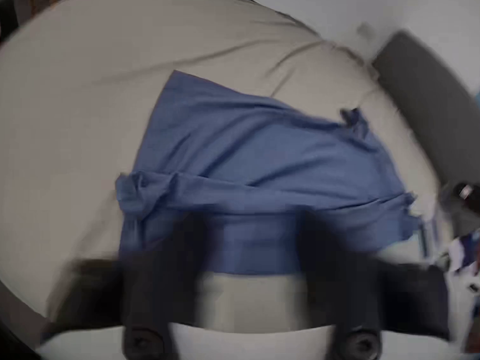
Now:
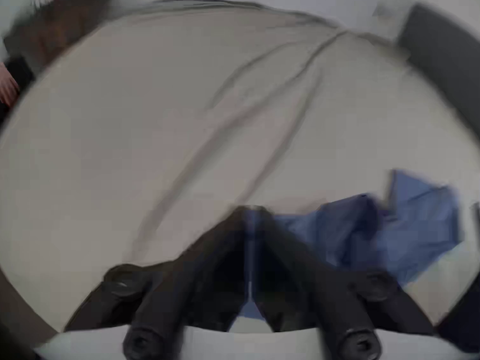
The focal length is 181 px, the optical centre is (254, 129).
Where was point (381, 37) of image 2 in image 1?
[358, 54]
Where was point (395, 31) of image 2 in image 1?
[372, 51]
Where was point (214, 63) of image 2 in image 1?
[195, 43]
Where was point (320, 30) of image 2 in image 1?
[301, 34]
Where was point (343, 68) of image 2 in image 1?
[313, 72]
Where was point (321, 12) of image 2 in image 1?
[306, 18]
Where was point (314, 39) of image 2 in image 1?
[293, 41]
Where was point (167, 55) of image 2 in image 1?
[153, 26]
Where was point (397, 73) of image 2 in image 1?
[364, 88]
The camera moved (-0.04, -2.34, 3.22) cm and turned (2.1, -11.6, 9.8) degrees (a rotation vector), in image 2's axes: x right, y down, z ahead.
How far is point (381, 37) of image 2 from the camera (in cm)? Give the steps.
Match in image 1: (358, 54)
Lens distortion: too large to triangulate
Estimated depth ≈ 110.1 cm
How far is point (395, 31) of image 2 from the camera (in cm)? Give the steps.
Match in image 1: (372, 51)
Lens distortion: too large to triangulate
Estimated depth ≈ 103.4 cm
